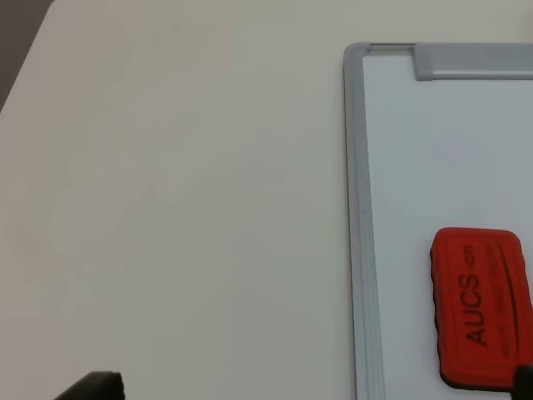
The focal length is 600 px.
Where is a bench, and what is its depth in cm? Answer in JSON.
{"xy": [165, 218], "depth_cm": 44.9}
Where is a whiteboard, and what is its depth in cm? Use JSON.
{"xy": [414, 158], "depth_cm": 48.3}
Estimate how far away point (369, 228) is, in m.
0.440
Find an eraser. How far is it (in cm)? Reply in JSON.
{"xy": [485, 310], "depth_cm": 37.0}
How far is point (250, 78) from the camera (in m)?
0.542
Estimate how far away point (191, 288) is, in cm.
41.3
